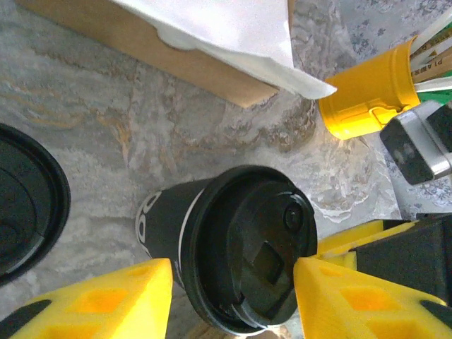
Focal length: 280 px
Query: Along the tool's pointing axis, how far past the tip is the lidded coffee cup seen at (236, 234) in centimeters? Spell it out.
Result: three centimetres
